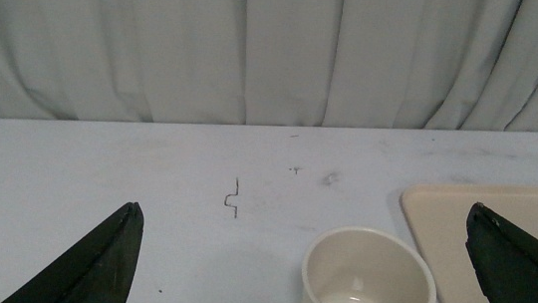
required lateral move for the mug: right
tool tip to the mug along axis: 15.8 centimetres
